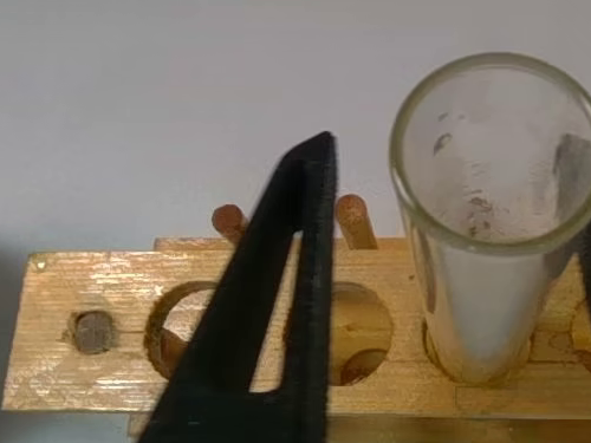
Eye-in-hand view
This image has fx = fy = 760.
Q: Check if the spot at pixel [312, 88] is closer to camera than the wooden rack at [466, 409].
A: no
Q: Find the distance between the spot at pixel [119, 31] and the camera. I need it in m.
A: 0.321 meters
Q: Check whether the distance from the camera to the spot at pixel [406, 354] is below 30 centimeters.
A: yes
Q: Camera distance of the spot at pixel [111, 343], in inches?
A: 6.8 inches
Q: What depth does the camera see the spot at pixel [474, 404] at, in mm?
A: 153 millimeters
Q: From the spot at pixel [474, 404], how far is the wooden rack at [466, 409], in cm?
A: 0.2 centimeters
